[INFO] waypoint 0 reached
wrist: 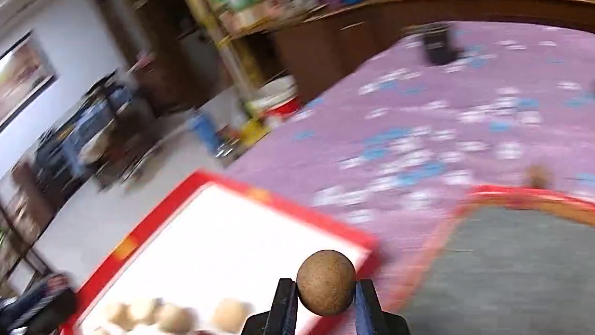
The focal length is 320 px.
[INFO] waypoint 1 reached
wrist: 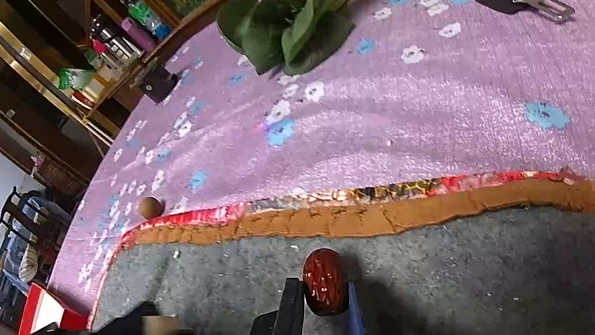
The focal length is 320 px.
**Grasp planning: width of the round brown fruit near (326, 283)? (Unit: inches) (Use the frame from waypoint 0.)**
0.9 inches or so.

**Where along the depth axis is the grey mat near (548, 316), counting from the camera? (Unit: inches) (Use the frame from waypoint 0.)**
Around 6.0 inches.

